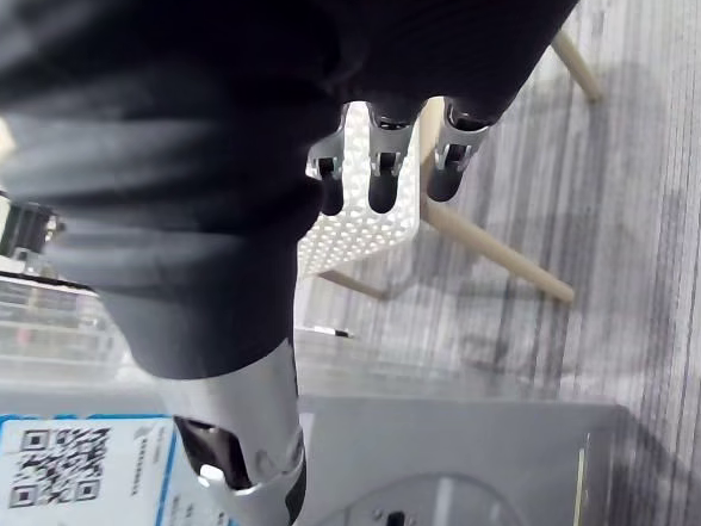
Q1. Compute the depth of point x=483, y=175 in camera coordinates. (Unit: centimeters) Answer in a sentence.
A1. The z-distance from the camera to point x=483, y=175 is 72.9 centimeters.

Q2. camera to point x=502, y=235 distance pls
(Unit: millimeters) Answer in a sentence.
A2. Measured from the camera, point x=502, y=235 is 669 millimeters away.

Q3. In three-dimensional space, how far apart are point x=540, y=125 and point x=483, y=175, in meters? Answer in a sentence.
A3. The segment joining point x=540, y=125 and point x=483, y=175 has a length of 0.123 meters.

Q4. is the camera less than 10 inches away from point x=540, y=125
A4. No

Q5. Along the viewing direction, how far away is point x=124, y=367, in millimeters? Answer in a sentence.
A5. Point x=124, y=367 sits 172 millimeters from the camera.

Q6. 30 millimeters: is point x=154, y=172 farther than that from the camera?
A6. Yes

